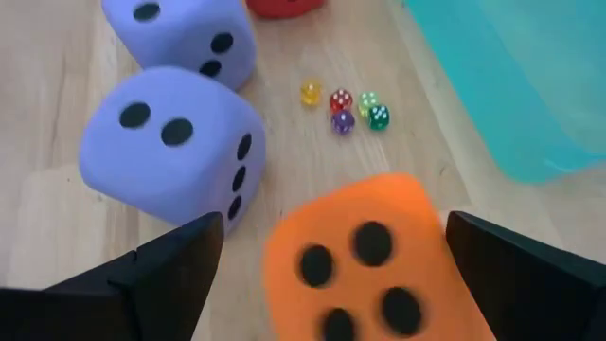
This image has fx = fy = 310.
camera to pixel column 142, row 260 distance pls
2.7 inches

For my depth test, please say which of pixel column 175, row 284 and pixel column 441, row 168 is the farther object.
Pixel column 441, row 168

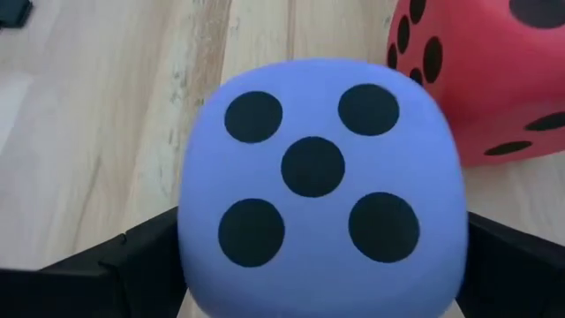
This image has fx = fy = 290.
camera to pixel column 167, row 291 distance pls
3.1 inches

For my depth test, please say which of pixel column 172, row 84 and pixel column 441, row 151 is the farther object.
Pixel column 172, row 84

